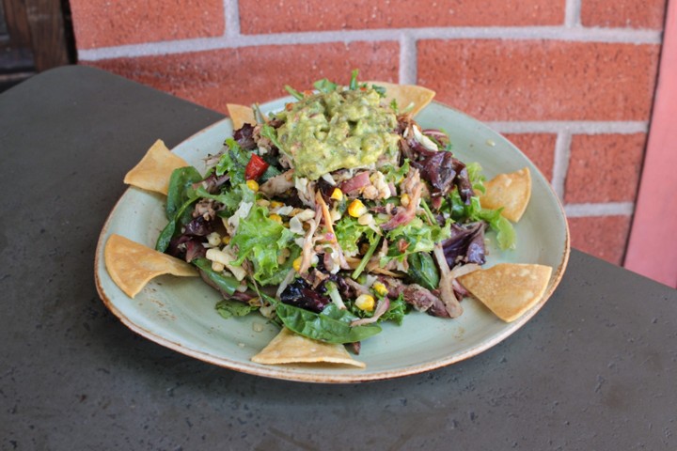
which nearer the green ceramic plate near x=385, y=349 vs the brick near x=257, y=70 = green ceramic plate
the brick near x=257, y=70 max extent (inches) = 10.0
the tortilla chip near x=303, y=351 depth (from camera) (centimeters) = 54.9
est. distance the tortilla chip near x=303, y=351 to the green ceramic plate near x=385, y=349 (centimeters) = 4.7
